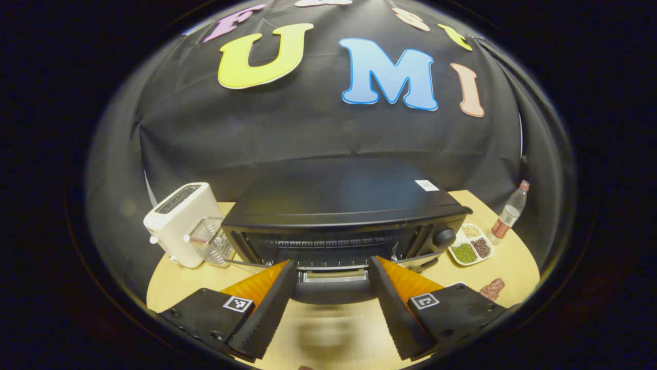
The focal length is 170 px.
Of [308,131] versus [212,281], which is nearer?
[212,281]

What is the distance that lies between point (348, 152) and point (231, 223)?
0.41 metres

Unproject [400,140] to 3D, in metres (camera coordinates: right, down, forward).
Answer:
(0.227, -0.176, 0.466)

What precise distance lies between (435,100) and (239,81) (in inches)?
24.48

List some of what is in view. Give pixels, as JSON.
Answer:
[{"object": "wire rack", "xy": [333, 266]}, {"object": "clear glass container", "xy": [209, 245]}, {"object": "upright bottle", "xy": [508, 213]}]

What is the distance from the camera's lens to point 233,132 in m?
0.43

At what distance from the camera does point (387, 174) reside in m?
0.28

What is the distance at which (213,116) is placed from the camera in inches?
15.16

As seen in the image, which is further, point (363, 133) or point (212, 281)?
point (363, 133)

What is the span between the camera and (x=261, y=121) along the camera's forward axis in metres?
0.42

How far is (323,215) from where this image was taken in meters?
0.18

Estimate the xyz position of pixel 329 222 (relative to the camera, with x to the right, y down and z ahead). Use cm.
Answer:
(0.1, 4.1, 17.0)

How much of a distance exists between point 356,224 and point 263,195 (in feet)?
0.47

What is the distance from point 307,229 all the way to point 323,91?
16.41 inches

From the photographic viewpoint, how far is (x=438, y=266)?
0.27 m

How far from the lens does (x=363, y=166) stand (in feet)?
1.06

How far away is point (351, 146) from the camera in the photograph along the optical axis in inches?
18.82

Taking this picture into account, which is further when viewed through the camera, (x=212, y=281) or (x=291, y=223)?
(x=212, y=281)
